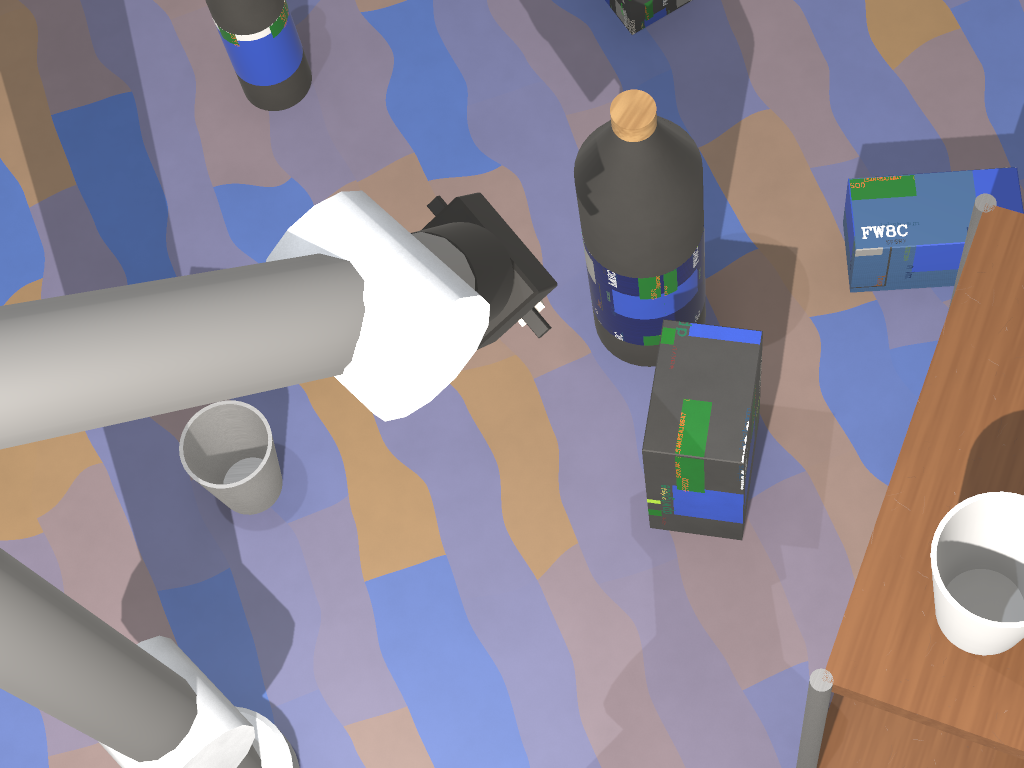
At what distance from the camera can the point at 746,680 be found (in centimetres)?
142.2

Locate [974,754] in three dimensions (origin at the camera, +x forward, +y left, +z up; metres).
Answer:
(1.367, -0.323, -0.259)

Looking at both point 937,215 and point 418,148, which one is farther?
point 418,148

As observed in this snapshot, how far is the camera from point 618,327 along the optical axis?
1476mm

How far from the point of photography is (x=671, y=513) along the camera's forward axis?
143.6 centimetres

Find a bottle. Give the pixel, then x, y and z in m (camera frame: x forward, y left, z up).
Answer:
(641,226), at (1.316, -0.087, 0.106)

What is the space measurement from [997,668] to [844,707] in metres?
0.292

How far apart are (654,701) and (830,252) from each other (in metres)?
0.389

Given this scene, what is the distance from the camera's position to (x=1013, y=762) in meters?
1.362

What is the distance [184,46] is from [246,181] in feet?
0.493

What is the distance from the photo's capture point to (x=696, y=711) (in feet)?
4.647

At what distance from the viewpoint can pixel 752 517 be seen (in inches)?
57.90

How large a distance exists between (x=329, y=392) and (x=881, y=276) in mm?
441

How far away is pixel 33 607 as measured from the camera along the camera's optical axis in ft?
3.185

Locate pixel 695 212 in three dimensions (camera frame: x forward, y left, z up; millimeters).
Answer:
(1342, -126, 118)

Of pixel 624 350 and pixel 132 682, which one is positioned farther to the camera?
pixel 624 350

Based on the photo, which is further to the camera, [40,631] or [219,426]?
[219,426]

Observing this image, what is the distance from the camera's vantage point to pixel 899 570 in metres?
1.136
